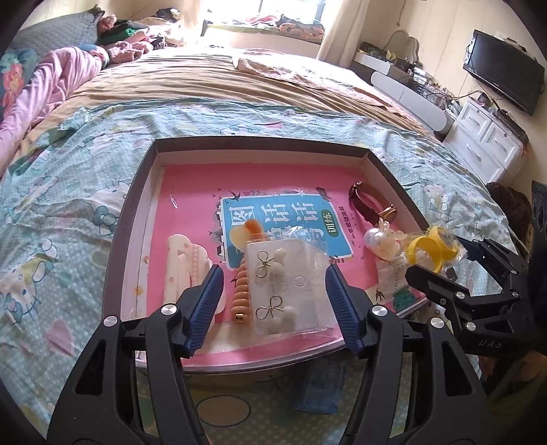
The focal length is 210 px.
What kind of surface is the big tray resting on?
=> A bed with a patterned cover
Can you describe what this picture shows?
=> A black robotic gripper reaches toward a dark-rimmed tray with a pink inside, which holds a clear bag and several small items and rests on a bed in a bedroom.
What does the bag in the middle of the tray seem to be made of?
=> It seems to be made of clear plastic.
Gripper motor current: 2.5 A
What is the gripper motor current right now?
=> 2.5 A
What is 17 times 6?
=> 102
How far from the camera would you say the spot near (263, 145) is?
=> 250 mm
